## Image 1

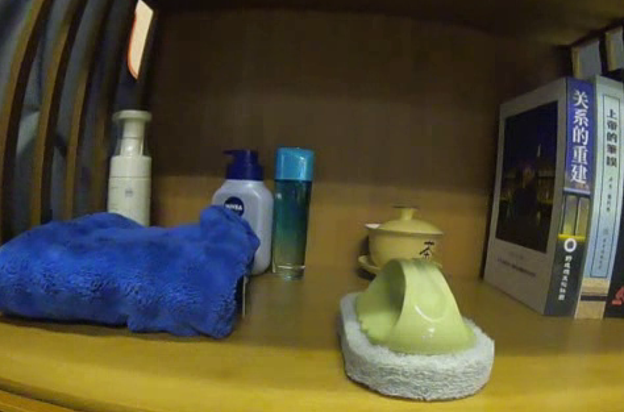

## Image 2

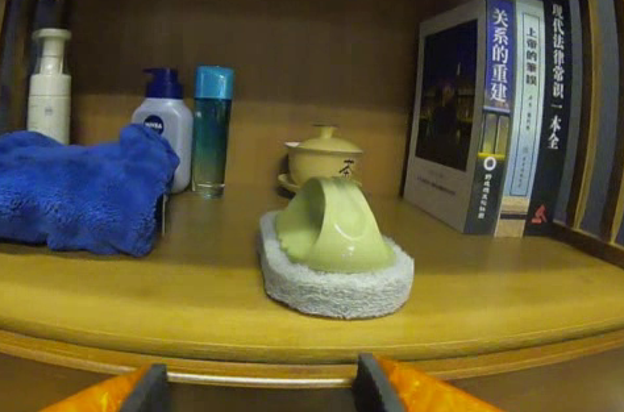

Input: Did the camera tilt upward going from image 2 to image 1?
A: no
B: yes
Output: B: yes
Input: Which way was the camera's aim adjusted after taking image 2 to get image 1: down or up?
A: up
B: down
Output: A: up
